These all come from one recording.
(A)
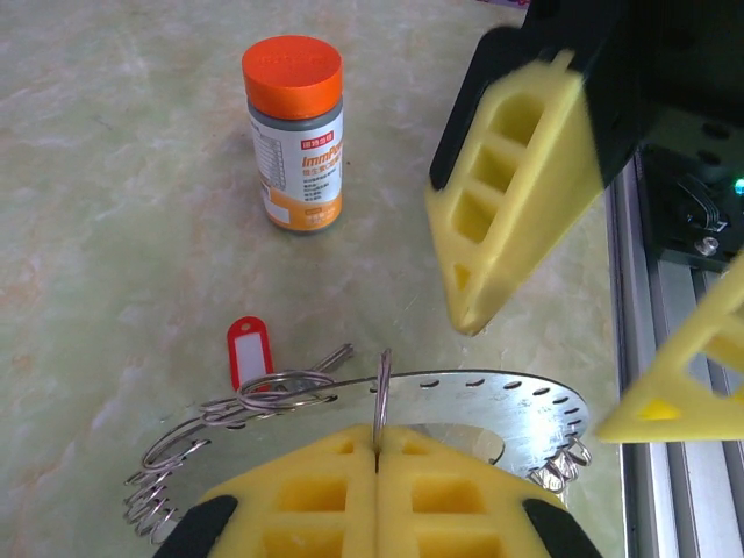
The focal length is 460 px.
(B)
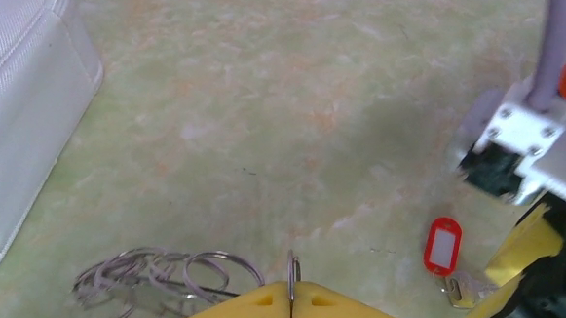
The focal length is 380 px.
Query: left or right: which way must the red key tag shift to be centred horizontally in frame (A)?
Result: right
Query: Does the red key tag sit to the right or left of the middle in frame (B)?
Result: right
